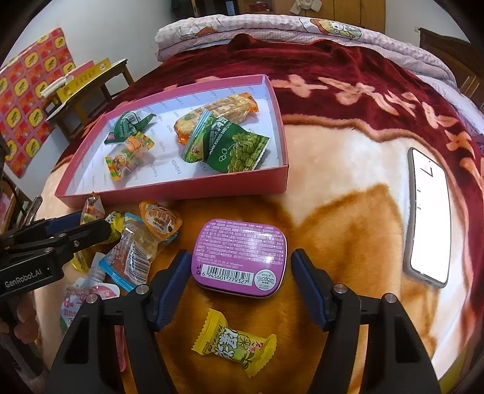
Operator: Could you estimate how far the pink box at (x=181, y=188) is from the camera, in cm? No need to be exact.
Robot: Around 13 cm.
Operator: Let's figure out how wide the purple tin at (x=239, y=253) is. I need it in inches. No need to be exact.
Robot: Around 2 in.
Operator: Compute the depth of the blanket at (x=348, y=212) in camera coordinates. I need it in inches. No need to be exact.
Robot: Around 5 in.
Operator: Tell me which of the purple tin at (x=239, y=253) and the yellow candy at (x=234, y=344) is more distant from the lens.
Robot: The purple tin.
